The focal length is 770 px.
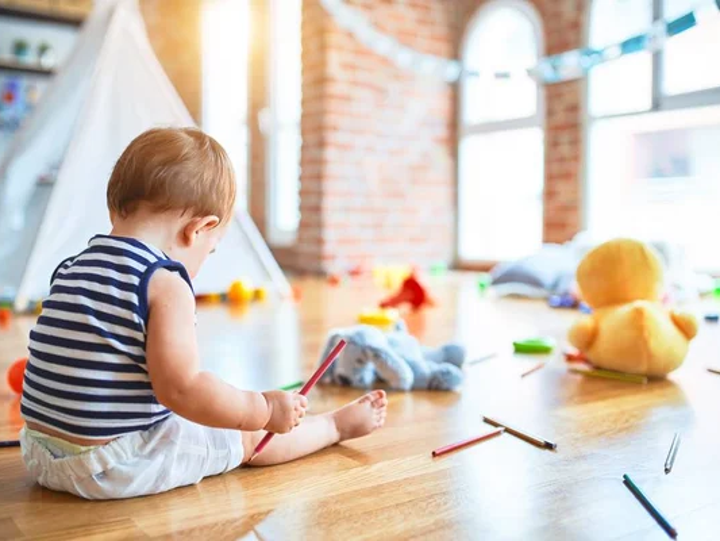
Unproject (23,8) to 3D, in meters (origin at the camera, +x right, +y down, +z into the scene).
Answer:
(-2.05, -1.59, 4.63)

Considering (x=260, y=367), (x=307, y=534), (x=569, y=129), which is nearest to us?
(x=307, y=534)

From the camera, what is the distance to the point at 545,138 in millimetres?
3724

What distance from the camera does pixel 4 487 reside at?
87 centimetres

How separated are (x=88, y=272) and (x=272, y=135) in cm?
389

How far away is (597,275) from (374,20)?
2.79 meters

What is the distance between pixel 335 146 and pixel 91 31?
152 centimetres

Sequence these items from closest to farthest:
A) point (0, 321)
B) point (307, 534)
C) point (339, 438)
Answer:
point (307, 534), point (339, 438), point (0, 321)

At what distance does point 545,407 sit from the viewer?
1.24m

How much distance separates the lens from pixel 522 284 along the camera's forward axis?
9.92 ft

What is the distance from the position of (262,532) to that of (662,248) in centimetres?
245

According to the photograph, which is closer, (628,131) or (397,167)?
(628,131)

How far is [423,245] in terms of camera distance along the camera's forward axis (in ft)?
13.9

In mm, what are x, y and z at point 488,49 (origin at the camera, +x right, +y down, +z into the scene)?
(674, -1161, 4050)

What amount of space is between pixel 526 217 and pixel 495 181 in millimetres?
277

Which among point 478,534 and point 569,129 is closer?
point 478,534

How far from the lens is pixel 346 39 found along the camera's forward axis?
387cm

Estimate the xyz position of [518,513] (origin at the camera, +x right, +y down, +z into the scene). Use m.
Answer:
(0.16, 0.25, 0.78)

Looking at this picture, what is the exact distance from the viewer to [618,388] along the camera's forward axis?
137cm

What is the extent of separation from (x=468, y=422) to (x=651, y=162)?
8.43ft

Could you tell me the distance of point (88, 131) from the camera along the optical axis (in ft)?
7.92

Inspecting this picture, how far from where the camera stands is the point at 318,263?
397 centimetres

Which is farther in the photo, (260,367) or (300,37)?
(300,37)
